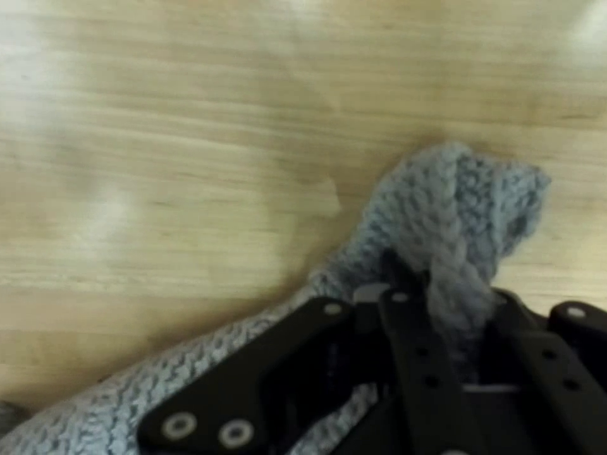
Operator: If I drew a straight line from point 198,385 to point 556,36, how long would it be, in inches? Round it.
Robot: Around 5 in.
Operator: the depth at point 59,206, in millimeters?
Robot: Around 169 mm.
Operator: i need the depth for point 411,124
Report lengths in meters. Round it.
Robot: Around 0.14 m.
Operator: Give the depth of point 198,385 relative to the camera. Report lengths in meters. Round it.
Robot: Around 0.09 m.
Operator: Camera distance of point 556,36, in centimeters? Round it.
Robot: Around 12 cm.
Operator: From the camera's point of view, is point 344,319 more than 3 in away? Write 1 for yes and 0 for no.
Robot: 1
